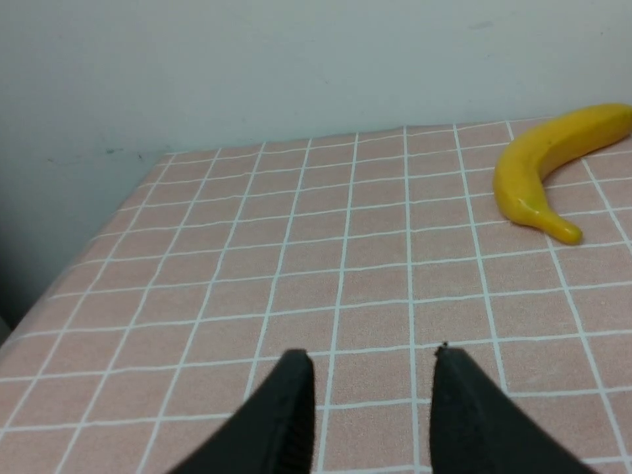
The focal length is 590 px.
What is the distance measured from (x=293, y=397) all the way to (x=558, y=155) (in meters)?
0.400

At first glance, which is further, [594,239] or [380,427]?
[594,239]

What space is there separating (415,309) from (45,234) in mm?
511

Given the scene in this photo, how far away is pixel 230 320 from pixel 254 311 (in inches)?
0.61

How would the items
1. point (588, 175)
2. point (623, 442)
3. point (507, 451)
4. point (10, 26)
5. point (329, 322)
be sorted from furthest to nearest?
point (10, 26), point (588, 175), point (329, 322), point (623, 442), point (507, 451)

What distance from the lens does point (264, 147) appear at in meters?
0.575

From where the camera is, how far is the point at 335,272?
39.5 centimetres

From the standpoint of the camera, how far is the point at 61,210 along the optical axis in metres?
0.679

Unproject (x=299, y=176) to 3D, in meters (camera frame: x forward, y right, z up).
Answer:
(0.513, -0.014, 0.052)

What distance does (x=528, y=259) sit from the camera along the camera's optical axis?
37.1cm

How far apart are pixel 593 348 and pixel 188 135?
17.06 inches

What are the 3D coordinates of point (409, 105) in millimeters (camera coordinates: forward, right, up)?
(551, 87, 123)

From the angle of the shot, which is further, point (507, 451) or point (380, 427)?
point (380, 427)

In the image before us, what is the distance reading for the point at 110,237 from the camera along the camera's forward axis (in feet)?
1.575

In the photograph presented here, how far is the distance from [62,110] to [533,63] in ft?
1.461

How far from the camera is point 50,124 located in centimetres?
61.4

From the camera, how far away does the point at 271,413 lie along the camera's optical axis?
0.291ft

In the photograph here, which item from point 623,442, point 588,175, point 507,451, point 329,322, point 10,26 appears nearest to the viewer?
point 507,451

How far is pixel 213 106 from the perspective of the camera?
578mm

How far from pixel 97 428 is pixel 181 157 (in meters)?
0.320

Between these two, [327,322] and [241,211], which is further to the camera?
[241,211]

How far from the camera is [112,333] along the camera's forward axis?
1.253 ft

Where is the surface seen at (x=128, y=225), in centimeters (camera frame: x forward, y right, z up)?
(49.1, -15.0, 0.9)
